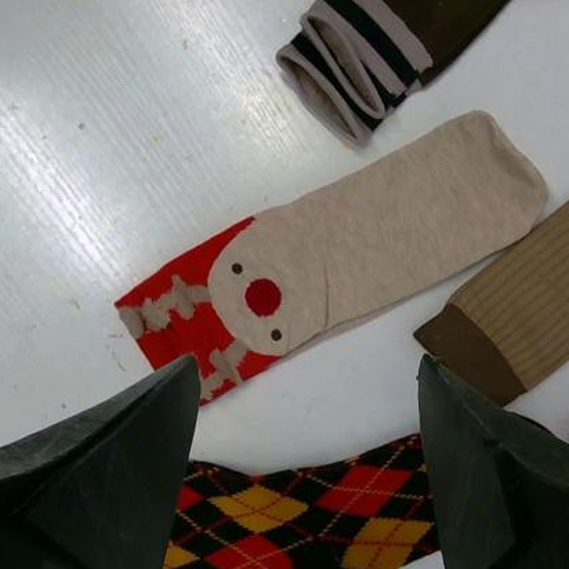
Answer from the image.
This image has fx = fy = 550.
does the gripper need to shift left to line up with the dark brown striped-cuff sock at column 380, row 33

no

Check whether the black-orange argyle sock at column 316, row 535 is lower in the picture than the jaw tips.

yes

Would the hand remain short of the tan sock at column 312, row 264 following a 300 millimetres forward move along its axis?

no

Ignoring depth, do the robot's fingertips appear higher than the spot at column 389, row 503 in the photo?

yes

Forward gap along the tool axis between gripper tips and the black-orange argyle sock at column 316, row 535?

2.2 centimetres

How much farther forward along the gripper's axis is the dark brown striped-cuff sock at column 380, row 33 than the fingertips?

22.8 centimetres

